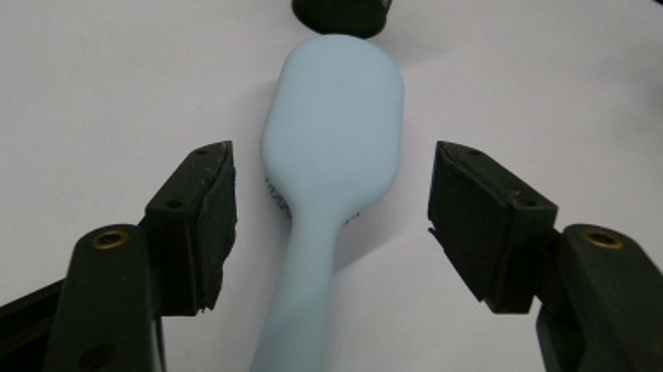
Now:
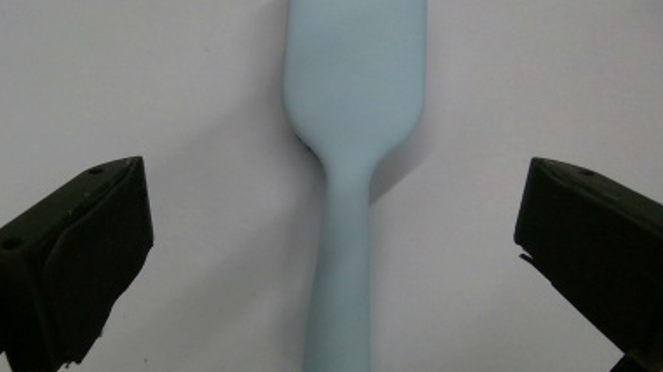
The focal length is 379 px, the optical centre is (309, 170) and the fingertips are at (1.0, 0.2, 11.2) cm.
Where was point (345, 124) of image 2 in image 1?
[319, 173]
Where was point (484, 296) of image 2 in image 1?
out of view
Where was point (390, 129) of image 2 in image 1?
[362, 185]
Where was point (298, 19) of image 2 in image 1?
[287, 83]
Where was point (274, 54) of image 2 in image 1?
[261, 122]
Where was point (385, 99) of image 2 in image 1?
[360, 157]
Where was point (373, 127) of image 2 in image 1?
[346, 180]
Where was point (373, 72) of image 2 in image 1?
[351, 131]
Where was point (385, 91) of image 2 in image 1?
[361, 149]
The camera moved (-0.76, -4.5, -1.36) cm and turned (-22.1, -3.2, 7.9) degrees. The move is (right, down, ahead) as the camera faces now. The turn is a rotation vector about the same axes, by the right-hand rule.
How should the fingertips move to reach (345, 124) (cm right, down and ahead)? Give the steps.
Same point in image 1: (319, 173)
Lens distortion: small
Without the rotation = (319, 173) rotated by (22.1, 3.2, -7.9) degrees = (332, 17)
Disparity in y = 17 - 124 = -107 px
Pixels from centre = 17 - 170 = -153 px
Depth = (focal length * move down - pixels from centre * move ahead) / disparity = (379 * (-4.5) - (-153) * (-1.36)) / (-107) = (-1705.5 - 208.08) / (-107) = -1913.58 / (-107) = 17.9 cm
Right of the camera = (x - centre x) * depth / focal length = (345 - 309) * 17.9 / 379 = 1.7 cm
Down from the camera = (y - centre y) * depth / focal length = (124 - 170) * 17.9 / 379 = -2.2 cm
From the fingertips = (right, down, depth) - fingertips = (1.7, -2.2, 17.9) - (1.0, 0.2, 11.2) = (0.7, -2.4, 6.7) cm
Is that point where the fingertips would close? no
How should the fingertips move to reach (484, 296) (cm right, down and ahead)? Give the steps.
Same point in image 1: out of view, so can't triangulate
Depth ≈ 19.6 cm
Right of the camera = (x - centre x) * depth / focal length = (484 - 309) * 19.6 / 379 = 9.1 cm
Down from the camera = (y - centre y) * depth / focal length = (296 - 170) * 19.6 / 379 = 6.5 cm
From the fingertips = (right, down, depth) - fingertips = (9.1, 6.5, 19.6) - (1.0, 0.2, 11.2) = (8.1, 6.3, 8.4) cm
Is that point where the fingertips would close? no
